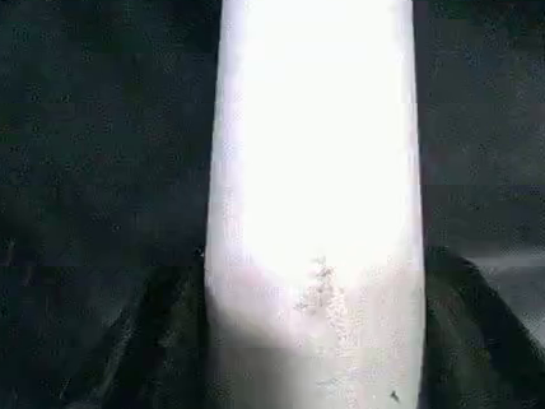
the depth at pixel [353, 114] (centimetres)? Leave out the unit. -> 9.1
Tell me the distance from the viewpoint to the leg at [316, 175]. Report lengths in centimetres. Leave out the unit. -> 8.7
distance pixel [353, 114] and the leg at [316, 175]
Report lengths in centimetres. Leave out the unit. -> 1.4
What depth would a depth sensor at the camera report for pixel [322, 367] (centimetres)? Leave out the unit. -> 7.8
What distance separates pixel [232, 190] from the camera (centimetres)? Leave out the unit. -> 9.2
